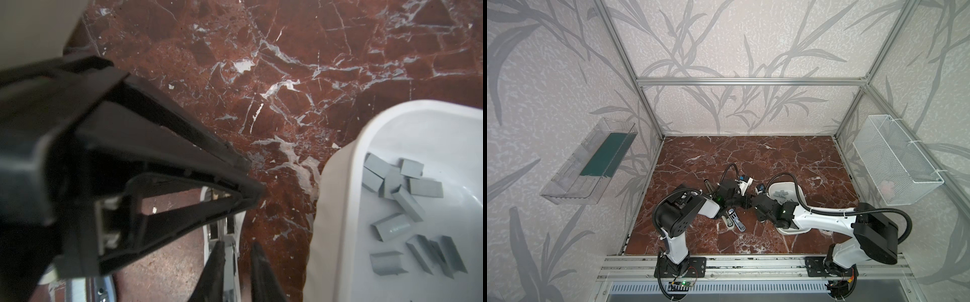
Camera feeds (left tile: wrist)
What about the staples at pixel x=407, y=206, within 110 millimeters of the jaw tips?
No
